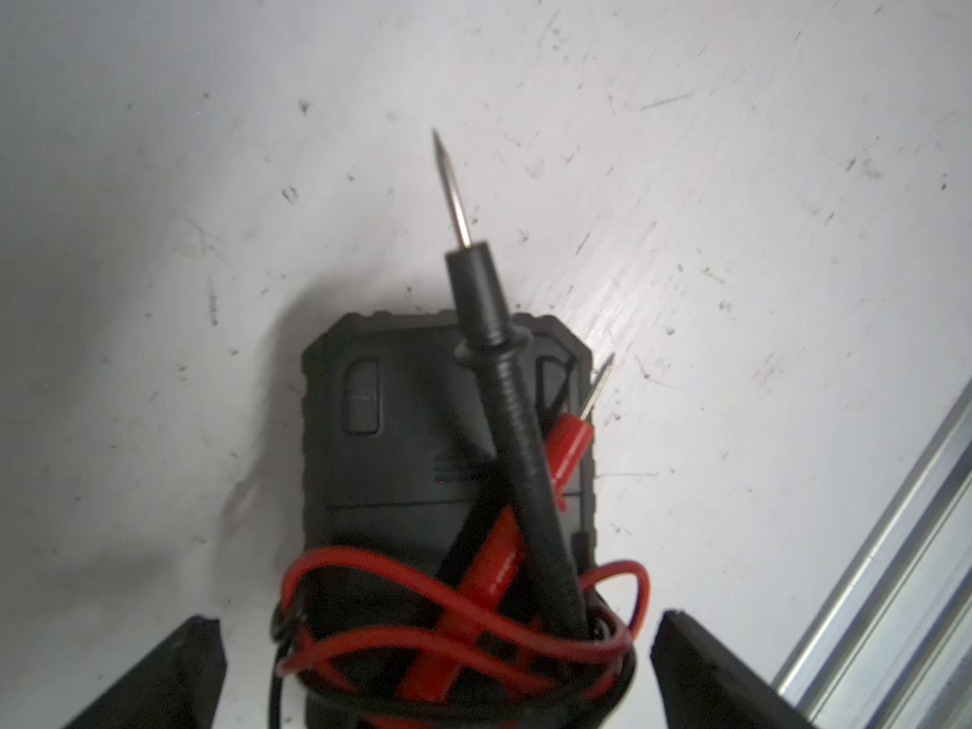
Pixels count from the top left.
Q: how far left or right do the fingers have to go to be in line with the leads at (332, 561)
A. right: 20 millimetres
B. left: 20 millimetres
A: B.
Q: What forward distance along the approach axis separates the fingertips from the black meter at (381, 435)? Report lengths in mm. No need to be exact.
A: 14 millimetres
Q: Left or right of the claw is the black meter at (381, 435)?
A. left
B. right
A: A.
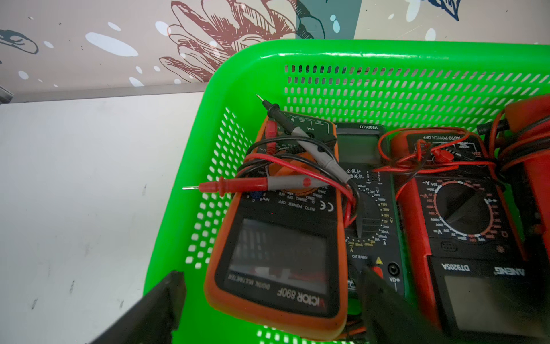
Q: how far left or right do the fingers have to go to be in line with the orange-cased multimeter at (282, 252)
Report lengths in mm. No need to be exact.
A: right: 7 millimetres
Q: What forward distance along the approach axis separates the fingertips from the red probe at (238, 187)?
A. 102 millimetres
B. 47 millimetres
C. 69 millimetres
A: B.
Q: Left or right of the claw is the dark green multimeter at (366, 184)?
A. right
B. left
A: A.
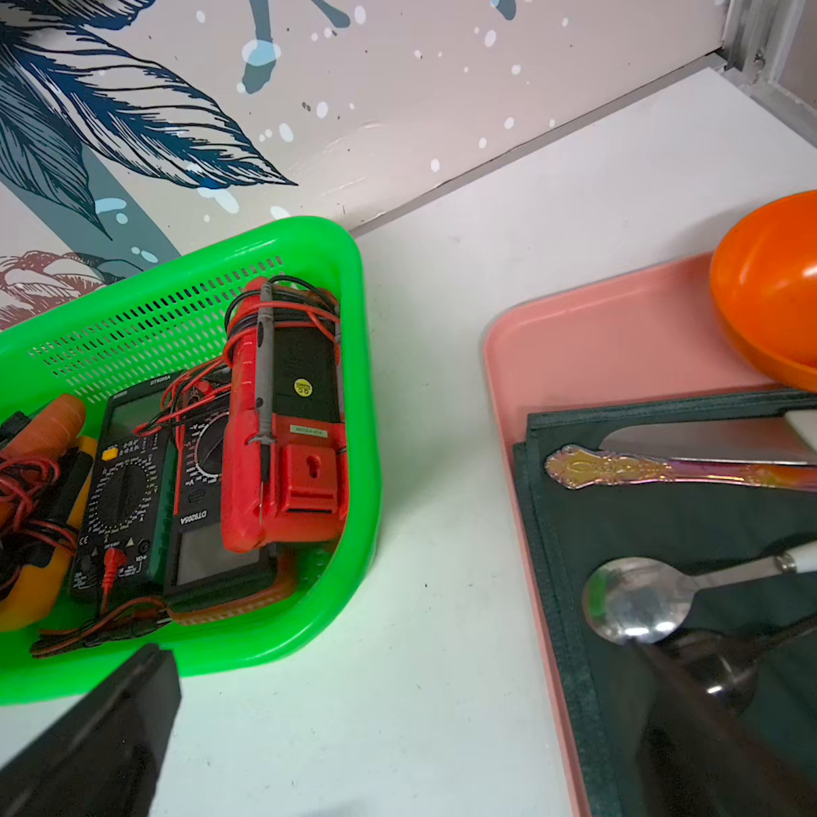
Q: how far left or right do the fingers have to go to be in line with the pink tray at (584, 339)
A. left: 131 millimetres
B. right: 131 millimetres
A: B.
Q: What forward distance along the approach axis separates the fingertips from the pink tray at (584, 339)?
A. 925 millimetres
B. 473 millimetres
C. 242 millimetres
D. 123 millimetres
A: C.
